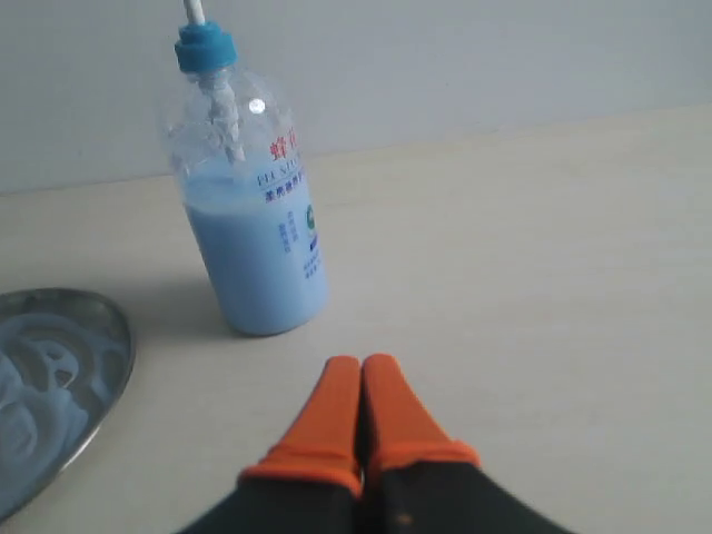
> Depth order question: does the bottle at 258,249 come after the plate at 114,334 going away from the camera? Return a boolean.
false
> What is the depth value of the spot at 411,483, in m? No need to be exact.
0.07
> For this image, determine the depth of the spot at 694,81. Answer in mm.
656
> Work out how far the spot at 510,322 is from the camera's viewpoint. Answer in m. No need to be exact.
0.39
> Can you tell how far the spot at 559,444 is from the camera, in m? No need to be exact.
0.31
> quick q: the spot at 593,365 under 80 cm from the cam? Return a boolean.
true
